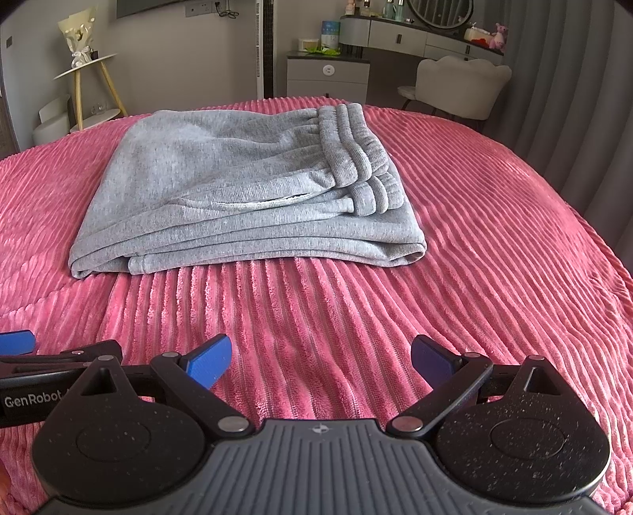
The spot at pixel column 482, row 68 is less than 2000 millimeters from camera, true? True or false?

true

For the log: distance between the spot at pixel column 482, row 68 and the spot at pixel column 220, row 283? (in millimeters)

1471

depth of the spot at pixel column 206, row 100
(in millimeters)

1763

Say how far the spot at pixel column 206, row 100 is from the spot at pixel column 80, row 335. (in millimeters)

2132

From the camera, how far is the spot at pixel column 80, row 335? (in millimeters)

177

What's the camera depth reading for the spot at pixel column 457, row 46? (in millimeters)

1145

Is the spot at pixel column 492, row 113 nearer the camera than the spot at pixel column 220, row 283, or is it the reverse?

spot at pixel column 220, row 283

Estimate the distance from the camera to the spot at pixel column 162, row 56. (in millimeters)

1453

